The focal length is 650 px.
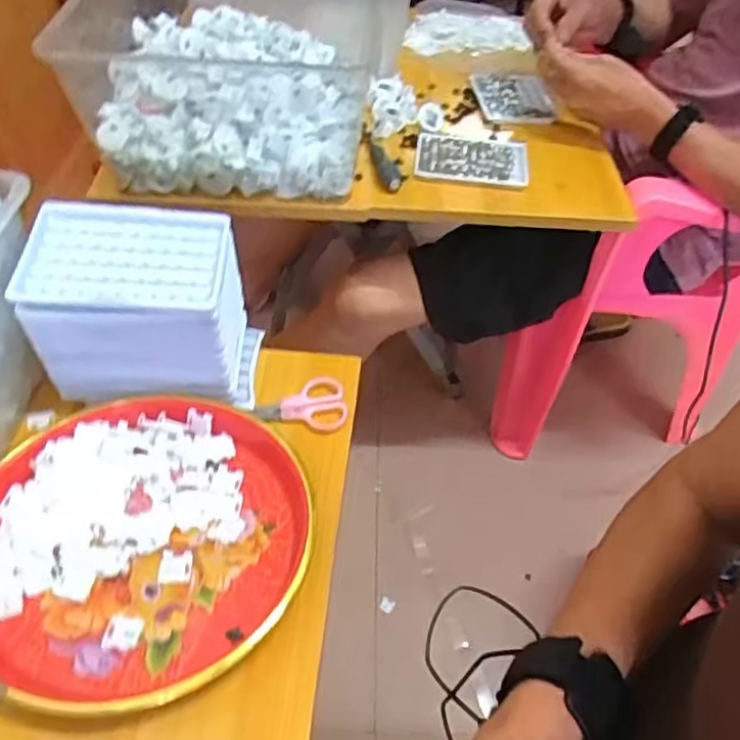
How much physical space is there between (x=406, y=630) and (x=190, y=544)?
0.55m

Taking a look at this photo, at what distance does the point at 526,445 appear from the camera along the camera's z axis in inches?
43.22

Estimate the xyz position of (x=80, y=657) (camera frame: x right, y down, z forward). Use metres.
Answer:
(-0.169, 0.168, 0.372)

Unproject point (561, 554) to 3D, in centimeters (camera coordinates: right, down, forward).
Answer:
(30.2, 29.0, 99.0)

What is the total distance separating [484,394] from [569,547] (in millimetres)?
316

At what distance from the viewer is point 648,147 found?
0.84 meters

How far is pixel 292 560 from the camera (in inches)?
16.50

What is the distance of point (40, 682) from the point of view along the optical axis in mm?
358

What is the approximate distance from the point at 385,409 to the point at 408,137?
469 millimetres

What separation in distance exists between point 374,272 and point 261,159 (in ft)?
0.67

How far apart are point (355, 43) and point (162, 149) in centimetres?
40.6

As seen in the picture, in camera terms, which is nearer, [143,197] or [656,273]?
[143,197]

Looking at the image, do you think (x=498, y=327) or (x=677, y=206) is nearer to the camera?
(x=677, y=206)

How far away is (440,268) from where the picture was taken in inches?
35.63

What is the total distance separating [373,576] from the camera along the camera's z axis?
936 mm

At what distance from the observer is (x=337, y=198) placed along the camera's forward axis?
2.381 feet

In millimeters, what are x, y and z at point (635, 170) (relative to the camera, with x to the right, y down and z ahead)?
(364, -271, 905)

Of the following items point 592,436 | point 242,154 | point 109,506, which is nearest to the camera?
point 109,506

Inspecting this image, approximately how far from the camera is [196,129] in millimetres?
712

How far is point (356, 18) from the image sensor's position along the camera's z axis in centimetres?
90.9

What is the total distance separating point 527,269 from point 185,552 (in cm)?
65.2

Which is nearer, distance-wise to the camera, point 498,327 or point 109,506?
point 109,506

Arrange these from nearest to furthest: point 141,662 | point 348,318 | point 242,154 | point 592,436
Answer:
1. point 141,662
2. point 242,154
3. point 348,318
4. point 592,436
